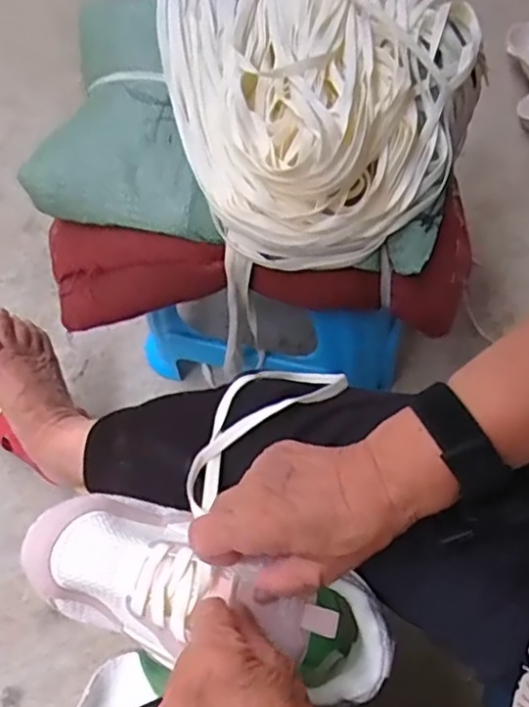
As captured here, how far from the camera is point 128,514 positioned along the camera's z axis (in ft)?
1.36

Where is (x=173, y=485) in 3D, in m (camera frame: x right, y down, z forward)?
(-0.065, 0.095, 0.464)

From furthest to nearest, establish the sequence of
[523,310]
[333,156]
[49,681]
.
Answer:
[523,310] > [49,681] > [333,156]

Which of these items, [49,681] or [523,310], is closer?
[49,681]

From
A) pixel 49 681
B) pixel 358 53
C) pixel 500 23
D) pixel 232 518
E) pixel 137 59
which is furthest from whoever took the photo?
pixel 500 23

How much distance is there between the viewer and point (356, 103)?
0.51 metres

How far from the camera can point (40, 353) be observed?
714 mm

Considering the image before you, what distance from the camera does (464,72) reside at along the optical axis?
58.0 cm

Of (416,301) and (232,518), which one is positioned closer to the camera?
(232,518)

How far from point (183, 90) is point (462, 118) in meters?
0.25

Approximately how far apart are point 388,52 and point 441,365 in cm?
36.1

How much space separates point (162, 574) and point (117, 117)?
14.44 inches

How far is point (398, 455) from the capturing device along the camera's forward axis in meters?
0.32

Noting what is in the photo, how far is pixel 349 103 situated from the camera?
0.50m

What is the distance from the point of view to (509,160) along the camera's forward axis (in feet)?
3.23

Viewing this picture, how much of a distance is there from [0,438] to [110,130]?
400mm

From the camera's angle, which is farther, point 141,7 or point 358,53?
point 141,7

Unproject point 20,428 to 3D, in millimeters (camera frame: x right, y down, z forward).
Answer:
(-252, 79, 687)

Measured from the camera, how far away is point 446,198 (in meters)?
0.55

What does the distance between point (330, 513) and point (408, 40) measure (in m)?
0.42

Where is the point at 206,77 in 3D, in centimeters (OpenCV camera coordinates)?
(-4.5, -21.7, 54.8)

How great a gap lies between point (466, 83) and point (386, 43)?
9.3 cm

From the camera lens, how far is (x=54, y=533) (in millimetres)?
392
